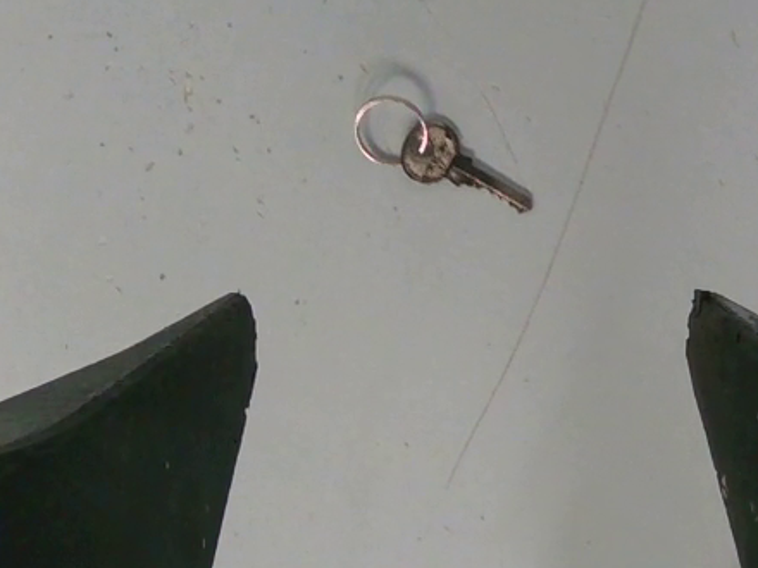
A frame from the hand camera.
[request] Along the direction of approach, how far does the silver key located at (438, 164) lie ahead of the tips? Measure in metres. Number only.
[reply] 0.078
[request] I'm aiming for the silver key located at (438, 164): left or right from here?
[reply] left
